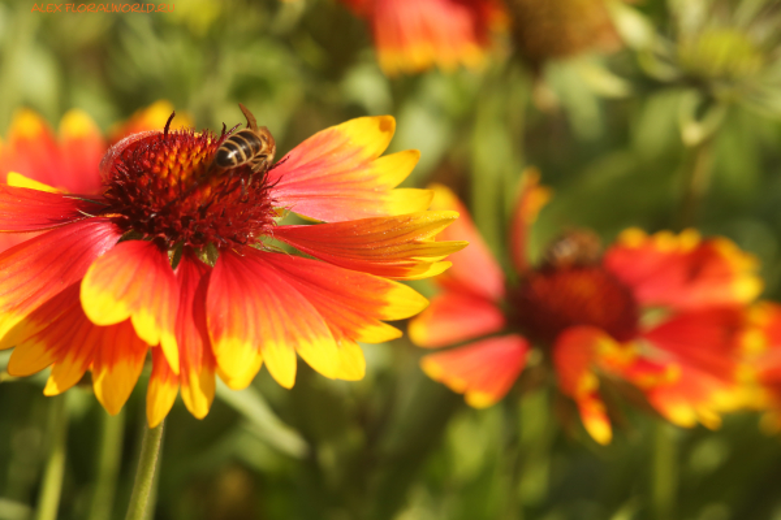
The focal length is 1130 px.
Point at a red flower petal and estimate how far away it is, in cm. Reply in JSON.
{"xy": [379, 243], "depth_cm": 16.5}
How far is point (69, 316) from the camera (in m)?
0.160
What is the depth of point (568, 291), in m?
0.240
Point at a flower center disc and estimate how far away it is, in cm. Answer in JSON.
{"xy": [185, 191], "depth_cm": 17.5}
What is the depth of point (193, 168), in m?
0.179
